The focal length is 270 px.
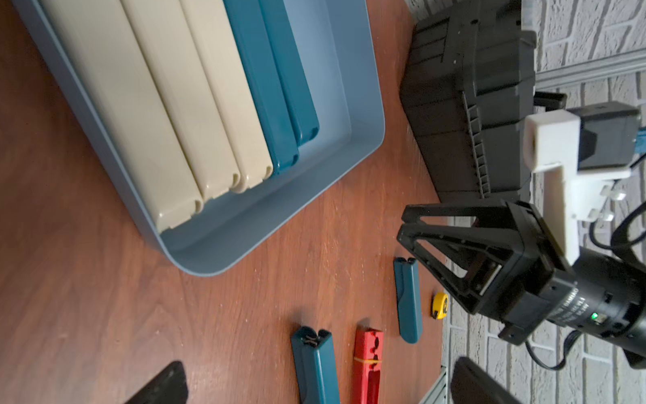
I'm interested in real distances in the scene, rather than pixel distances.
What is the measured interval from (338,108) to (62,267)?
0.27 m

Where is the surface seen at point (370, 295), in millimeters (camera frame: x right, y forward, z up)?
(67, 381, -125)

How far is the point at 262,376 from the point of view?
0.735 ft

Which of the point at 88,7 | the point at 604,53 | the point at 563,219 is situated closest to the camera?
the point at 88,7

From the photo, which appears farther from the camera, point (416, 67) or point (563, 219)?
point (416, 67)

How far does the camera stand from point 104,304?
141 mm

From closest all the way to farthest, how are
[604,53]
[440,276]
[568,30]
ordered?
[440,276] < [568,30] < [604,53]

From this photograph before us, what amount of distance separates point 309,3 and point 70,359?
315mm

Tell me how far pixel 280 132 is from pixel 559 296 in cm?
20.4

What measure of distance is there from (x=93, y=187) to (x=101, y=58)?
0.06m

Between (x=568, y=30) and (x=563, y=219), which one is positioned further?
(x=568, y=30)

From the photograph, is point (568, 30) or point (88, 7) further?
point (568, 30)

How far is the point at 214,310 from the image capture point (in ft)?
0.62

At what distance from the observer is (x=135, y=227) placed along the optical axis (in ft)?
0.50

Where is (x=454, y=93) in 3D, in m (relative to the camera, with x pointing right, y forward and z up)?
(0.202, 0.423, 0.155)

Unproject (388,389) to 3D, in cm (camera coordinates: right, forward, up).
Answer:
(10.6, 43.0, -28.5)

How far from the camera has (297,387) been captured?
0.26 meters

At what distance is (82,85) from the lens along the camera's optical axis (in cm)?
11.1

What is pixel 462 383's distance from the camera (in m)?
0.09

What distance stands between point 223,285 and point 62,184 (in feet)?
0.35

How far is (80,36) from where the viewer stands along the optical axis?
109 millimetres

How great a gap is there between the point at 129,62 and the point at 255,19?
87mm

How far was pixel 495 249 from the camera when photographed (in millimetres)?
187
